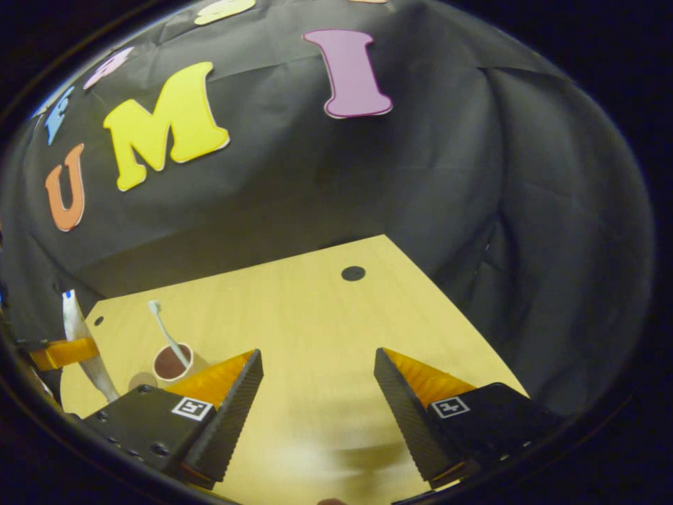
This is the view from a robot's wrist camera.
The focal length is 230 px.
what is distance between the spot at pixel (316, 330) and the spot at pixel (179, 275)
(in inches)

18.7 inches

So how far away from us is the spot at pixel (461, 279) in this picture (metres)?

0.725 metres

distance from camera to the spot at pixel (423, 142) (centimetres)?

48.0 centimetres

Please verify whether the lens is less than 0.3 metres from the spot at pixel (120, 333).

No

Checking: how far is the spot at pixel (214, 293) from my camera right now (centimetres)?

49.6 centimetres

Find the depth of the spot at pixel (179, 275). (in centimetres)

55.7 centimetres

